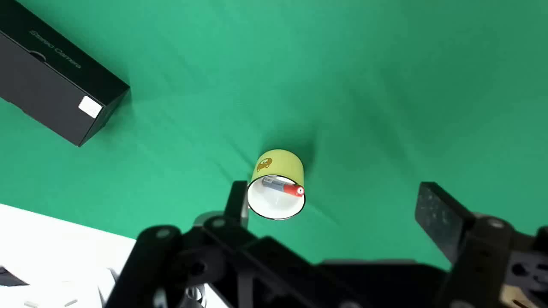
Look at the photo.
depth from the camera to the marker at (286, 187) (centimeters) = 48.4
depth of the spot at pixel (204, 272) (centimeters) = 11.6
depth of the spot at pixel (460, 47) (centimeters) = 42.8
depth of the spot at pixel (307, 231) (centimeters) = 66.1
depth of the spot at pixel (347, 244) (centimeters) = 67.2
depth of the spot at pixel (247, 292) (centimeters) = 9.9
